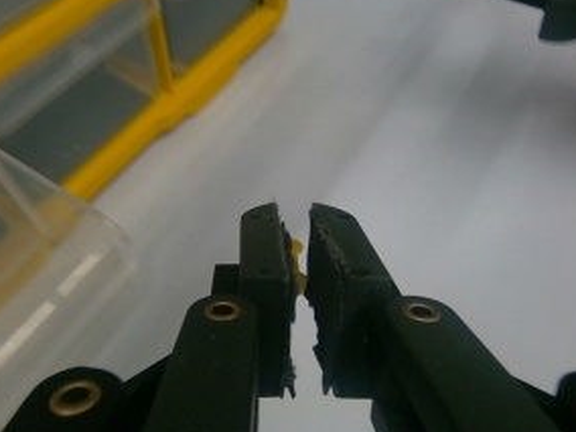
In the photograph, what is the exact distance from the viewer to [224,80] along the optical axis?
32.7 cm

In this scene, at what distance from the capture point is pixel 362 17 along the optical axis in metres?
0.39

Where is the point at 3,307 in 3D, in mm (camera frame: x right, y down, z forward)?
(-156, 50, 229)

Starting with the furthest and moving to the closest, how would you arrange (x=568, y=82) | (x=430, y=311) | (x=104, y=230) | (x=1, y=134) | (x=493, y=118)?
(x=568, y=82)
(x=493, y=118)
(x=1, y=134)
(x=104, y=230)
(x=430, y=311)

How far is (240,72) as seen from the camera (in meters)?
0.34

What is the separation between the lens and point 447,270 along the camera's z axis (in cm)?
26.6

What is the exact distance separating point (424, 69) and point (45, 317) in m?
0.33

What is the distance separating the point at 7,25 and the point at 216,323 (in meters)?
0.17

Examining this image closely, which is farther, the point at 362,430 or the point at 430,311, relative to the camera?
the point at 362,430

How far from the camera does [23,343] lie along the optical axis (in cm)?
12.9

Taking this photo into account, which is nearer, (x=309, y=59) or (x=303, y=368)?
(x=303, y=368)

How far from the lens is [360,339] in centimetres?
8.1

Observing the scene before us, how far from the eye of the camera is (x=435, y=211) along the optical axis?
0.29 meters

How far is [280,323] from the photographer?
8.1 centimetres

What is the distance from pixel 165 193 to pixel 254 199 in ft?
0.19

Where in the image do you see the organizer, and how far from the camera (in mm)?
(132, 102), 269 mm

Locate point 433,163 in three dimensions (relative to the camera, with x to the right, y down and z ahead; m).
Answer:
(0.099, -0.036, 0.309)

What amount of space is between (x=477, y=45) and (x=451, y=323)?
0.37 m
